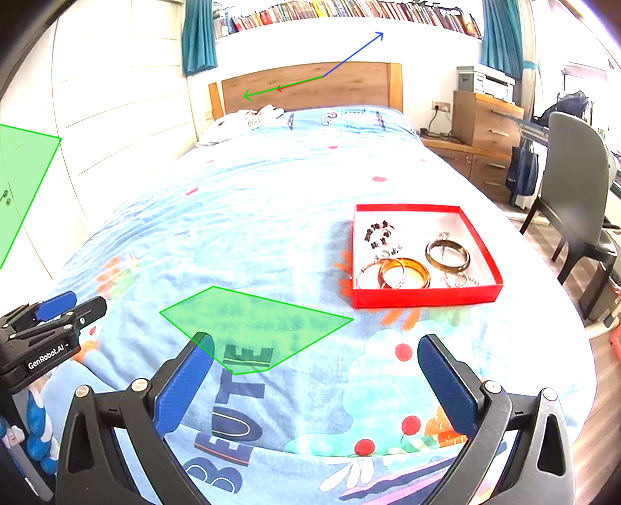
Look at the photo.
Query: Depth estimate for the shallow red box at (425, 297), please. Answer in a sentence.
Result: The shallow red box at (425, 297) sits about 26.6 centimeters away.
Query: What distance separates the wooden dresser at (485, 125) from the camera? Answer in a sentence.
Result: The wooden dresser at (485, 125) sits about 116.1 centimeters away.
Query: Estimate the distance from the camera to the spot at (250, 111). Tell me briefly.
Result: Roughly 139.5 centimeters.
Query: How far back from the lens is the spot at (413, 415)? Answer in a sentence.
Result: The depth is 18.2 centimeters.
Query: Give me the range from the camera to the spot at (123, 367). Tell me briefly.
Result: Approximately 23.4 centimeters.
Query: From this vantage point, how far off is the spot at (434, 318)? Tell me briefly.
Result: Approximately 26.1 centimeters.
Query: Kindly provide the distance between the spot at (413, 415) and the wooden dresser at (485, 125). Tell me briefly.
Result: Around 187.3 centimeters.
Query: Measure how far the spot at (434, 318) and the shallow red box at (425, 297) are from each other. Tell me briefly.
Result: Just about 2.8 centimeters.
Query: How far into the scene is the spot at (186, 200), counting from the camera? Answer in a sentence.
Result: It's about 59.3 centimeters away.
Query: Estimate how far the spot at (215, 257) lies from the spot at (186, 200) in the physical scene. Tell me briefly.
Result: About 32.6 centimeters apart.
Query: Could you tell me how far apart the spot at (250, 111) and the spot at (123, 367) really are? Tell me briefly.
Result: Around 170.0 centimeters.
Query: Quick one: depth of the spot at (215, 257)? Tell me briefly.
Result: Somewhere near 39.3 centimeters.
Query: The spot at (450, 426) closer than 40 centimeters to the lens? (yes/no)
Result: Yes
